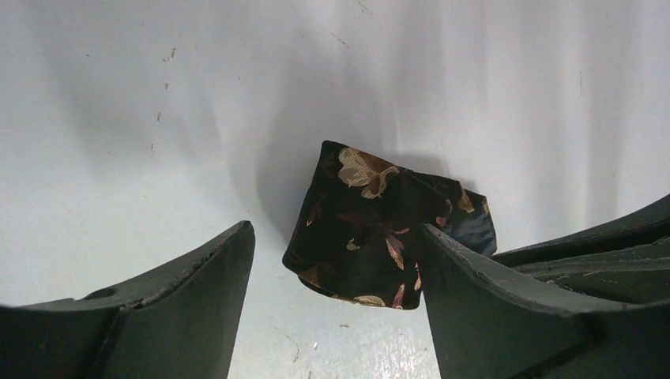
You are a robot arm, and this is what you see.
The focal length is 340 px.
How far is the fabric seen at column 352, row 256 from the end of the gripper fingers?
Approx. 2 cm
